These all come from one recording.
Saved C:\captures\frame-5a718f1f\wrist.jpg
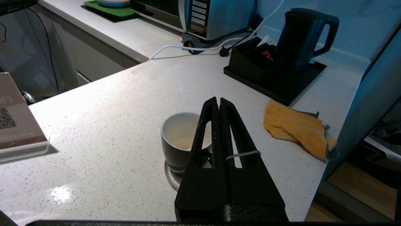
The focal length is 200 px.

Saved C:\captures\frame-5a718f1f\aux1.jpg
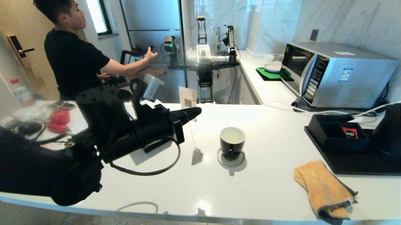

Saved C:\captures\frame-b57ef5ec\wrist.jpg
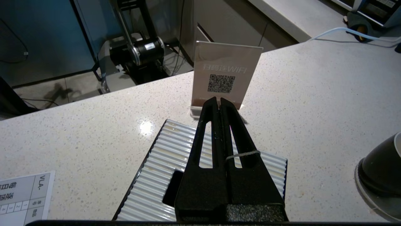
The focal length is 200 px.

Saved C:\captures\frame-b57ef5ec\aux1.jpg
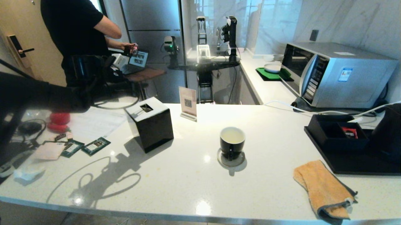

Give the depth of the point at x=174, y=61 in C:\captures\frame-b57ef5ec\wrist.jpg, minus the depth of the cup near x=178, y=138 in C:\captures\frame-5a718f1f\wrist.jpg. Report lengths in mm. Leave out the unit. 1075
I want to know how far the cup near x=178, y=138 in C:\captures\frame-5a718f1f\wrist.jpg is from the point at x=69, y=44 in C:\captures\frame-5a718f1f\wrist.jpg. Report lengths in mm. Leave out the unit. 1282
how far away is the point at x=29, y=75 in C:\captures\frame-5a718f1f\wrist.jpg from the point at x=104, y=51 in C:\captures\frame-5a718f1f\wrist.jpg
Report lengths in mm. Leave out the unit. 944
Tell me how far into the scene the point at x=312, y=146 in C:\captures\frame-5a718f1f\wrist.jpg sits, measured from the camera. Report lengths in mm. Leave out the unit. 444
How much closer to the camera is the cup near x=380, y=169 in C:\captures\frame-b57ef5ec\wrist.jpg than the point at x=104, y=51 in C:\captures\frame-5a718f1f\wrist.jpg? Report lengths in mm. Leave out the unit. 663
